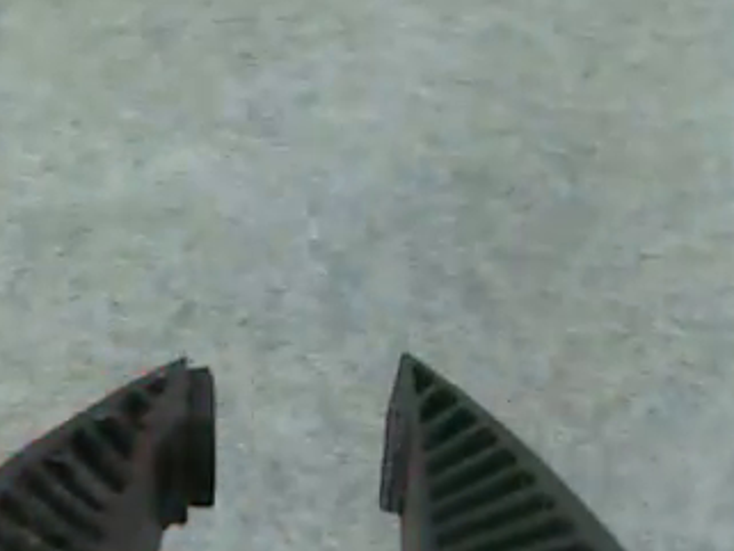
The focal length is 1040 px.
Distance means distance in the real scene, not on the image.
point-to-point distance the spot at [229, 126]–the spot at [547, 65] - 126 millimetres
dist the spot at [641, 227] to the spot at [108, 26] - 203 millimetres
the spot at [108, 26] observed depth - 349 millimetres
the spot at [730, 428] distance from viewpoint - 373 millimetres
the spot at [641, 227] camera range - 386 millimetres
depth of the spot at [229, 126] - 351 millimetres
